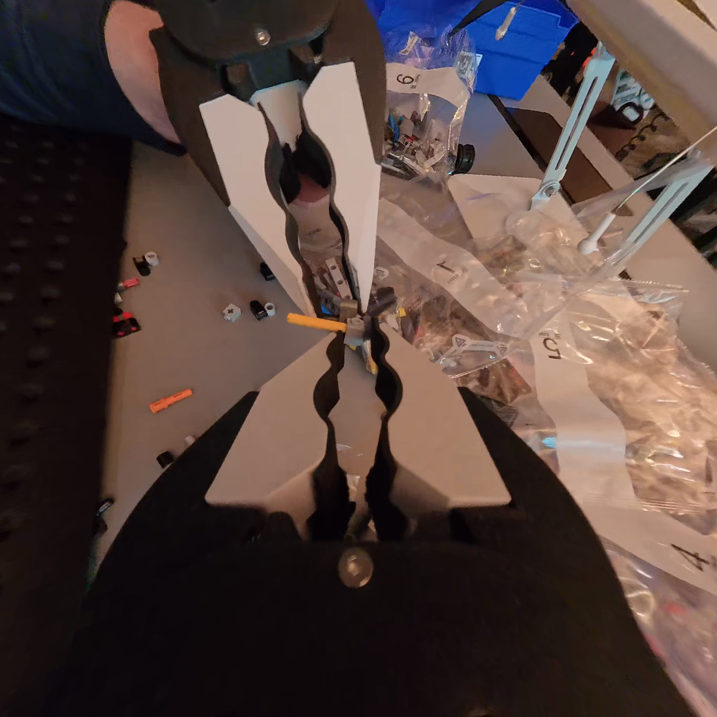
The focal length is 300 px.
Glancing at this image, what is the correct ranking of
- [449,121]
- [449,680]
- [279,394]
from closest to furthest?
[449,680]
[279,394]
[449,121]

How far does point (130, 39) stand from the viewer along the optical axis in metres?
0.178

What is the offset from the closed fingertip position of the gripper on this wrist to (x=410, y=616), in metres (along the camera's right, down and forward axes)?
(0.007, 0.053, -0.108)

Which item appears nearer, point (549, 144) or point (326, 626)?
point (326, 626)

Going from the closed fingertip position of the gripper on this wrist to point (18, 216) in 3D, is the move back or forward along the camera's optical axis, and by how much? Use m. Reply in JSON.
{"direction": "forward", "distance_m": 0.055}

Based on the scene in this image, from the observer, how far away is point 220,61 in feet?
0.397

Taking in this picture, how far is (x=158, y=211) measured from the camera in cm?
26.2

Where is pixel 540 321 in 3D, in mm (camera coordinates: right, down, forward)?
(135, -27, 222)

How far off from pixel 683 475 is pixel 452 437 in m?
0.212

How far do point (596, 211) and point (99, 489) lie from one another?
0.376 meters

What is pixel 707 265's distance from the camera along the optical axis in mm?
405

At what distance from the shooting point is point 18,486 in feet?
0.475

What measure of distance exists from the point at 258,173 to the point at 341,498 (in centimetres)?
18.0

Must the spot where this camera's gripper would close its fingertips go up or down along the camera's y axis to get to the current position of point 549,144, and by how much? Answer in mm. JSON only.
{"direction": "up", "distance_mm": 319}

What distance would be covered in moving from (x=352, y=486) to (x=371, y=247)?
0.474ft

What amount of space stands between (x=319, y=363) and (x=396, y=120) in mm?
386

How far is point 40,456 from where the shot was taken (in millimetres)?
152

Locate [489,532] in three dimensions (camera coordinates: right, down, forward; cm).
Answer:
(2.5, 3.4, 5.8)

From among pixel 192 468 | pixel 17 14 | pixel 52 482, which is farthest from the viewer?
pixel 17 14

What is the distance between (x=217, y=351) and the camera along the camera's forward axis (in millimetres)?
219

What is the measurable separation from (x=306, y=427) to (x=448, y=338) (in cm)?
18.2

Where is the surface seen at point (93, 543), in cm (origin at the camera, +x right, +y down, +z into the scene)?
(-14.0, 9.8, 15.9)

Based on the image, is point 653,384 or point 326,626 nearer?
point 326,626

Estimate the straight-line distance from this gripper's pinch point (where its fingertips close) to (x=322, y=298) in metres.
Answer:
0.105

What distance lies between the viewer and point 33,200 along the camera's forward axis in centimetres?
21.5

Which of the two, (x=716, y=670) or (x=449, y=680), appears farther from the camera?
(x=716, y=670)

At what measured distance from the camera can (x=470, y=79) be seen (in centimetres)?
36.8
